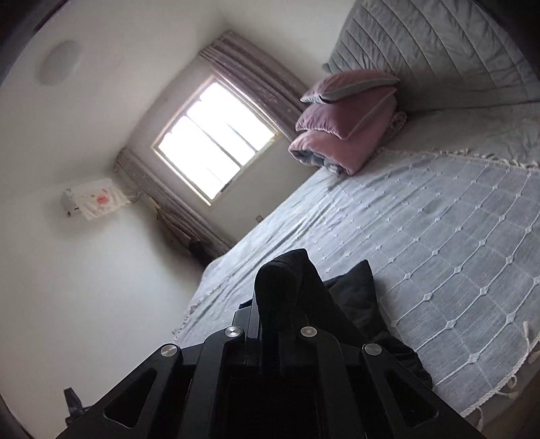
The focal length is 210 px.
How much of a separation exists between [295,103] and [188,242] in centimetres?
213.2

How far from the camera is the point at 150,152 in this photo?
92.10 inches

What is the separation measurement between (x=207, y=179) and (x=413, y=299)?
267.7cm

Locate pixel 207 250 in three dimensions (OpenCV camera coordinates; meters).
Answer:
(-0.802, 0.166, 2.567)

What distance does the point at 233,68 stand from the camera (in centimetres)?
194.6

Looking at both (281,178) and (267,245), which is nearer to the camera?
(267,245)

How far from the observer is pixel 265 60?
1936mm

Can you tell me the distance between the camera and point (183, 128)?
7.691 feet

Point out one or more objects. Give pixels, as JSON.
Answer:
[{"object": "window", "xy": [213, 142]}]

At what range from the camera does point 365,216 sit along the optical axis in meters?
0.590

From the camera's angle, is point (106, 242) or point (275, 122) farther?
point (275, 122)

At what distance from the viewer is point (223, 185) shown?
2.594 m

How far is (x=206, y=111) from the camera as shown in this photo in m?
2.289

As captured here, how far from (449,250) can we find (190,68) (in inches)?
126.18

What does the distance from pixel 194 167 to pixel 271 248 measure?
6.683 ft

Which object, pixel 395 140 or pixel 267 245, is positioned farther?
pixel 267 245

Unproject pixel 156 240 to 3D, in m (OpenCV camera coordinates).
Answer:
(-1.345, 0.043, 2.202)

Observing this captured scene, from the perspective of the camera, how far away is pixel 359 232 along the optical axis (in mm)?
557
